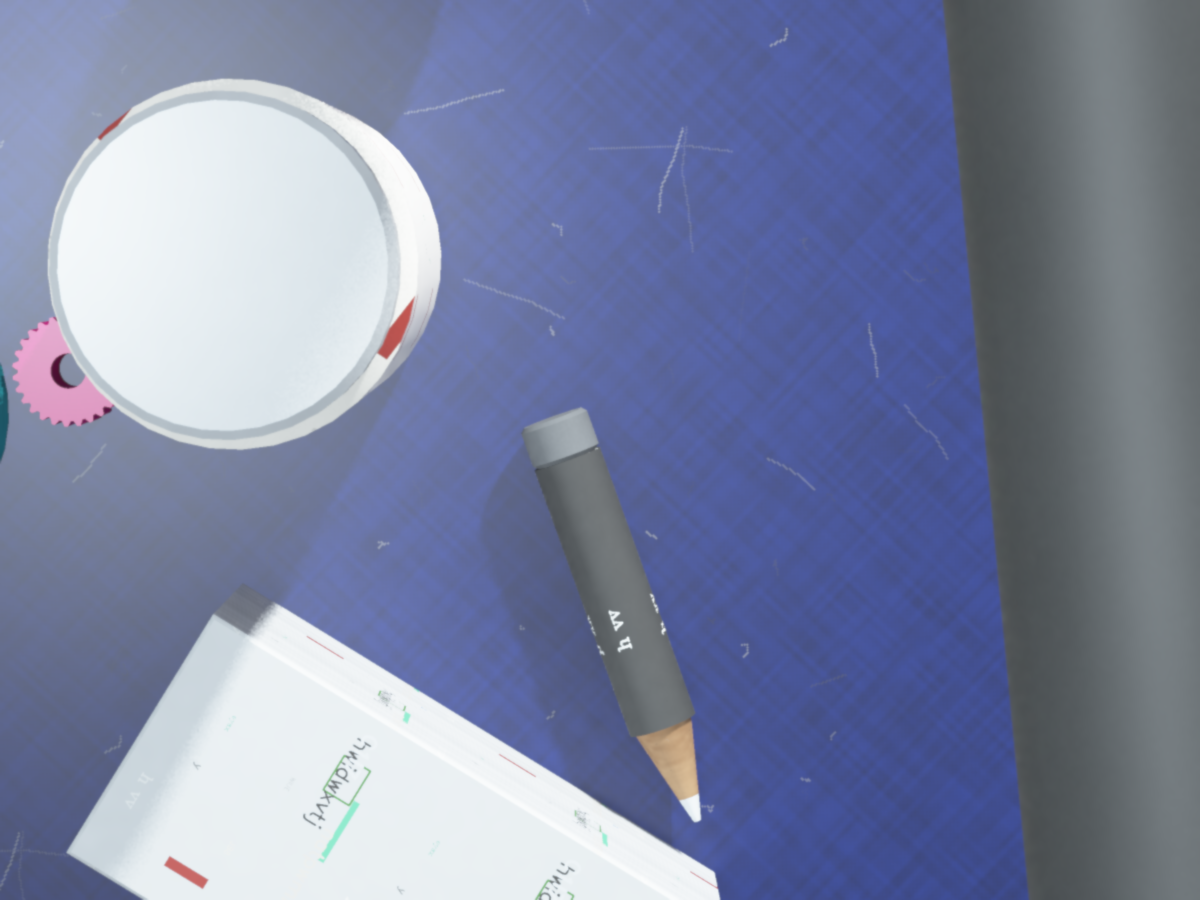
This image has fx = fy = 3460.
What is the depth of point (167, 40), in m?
0.823
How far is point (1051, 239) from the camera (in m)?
0.412
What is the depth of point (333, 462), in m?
0.829
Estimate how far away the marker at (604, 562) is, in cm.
83.3
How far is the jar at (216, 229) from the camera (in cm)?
70.5
